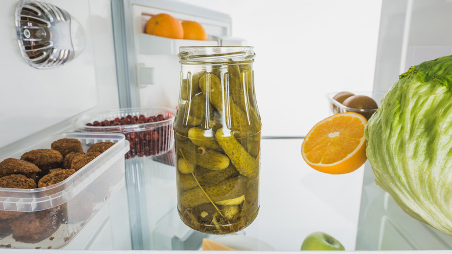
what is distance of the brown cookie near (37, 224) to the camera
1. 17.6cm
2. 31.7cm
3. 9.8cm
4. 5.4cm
2
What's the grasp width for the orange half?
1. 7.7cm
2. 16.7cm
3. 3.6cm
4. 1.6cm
1
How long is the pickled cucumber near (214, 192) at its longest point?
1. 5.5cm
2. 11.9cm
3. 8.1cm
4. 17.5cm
1
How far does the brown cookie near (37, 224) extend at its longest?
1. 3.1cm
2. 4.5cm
2
